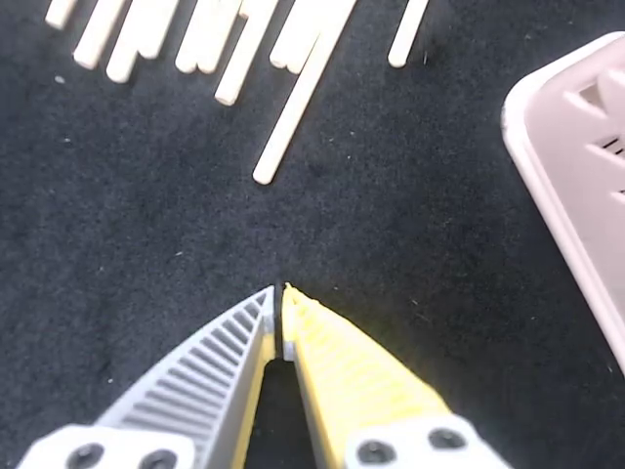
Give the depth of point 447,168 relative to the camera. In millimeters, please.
162
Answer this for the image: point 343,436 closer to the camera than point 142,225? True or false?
True
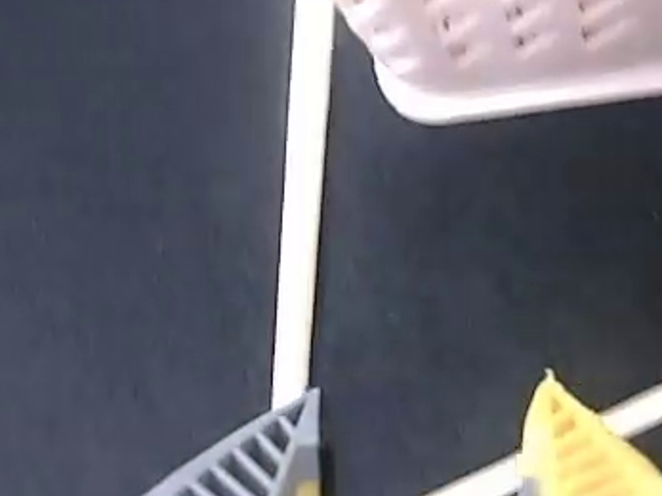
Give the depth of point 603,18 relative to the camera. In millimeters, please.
191
